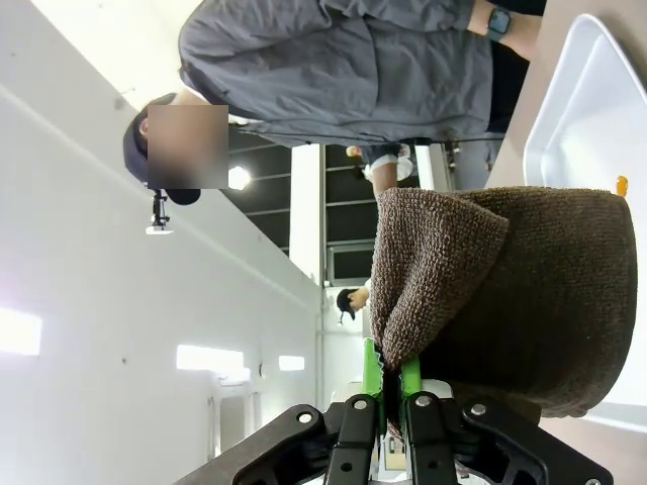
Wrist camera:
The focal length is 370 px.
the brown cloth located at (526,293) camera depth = 0.12m
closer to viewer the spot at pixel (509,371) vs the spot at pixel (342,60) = The spot at pixel (509,371)
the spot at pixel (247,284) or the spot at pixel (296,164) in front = The spot at pixel (247,284)
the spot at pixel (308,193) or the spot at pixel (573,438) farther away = The spot at pixel (308,193)
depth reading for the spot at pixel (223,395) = 2.91m
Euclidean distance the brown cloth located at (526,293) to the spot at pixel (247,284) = 3.63m
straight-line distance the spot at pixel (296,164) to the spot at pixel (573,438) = 6.71m
